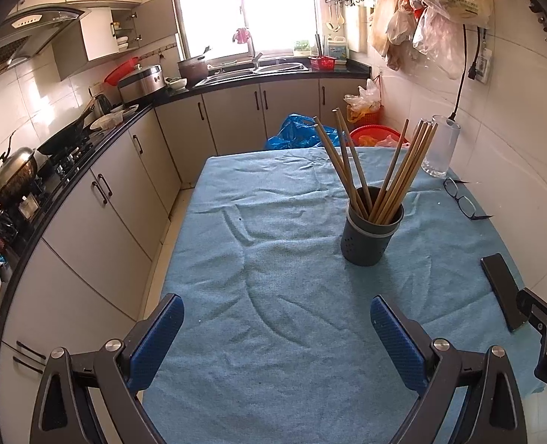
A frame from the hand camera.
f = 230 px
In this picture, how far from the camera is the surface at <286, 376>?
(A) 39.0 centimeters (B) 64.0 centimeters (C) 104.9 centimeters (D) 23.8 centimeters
(D)
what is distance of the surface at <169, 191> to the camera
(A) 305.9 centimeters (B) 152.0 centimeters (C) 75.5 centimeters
(B)
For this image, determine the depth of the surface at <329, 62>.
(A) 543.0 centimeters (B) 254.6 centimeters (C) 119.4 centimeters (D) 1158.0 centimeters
(C)
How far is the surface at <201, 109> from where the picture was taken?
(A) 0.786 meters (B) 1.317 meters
(B)
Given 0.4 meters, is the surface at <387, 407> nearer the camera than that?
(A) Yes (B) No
(A)
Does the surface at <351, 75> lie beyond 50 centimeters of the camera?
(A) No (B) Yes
(B)
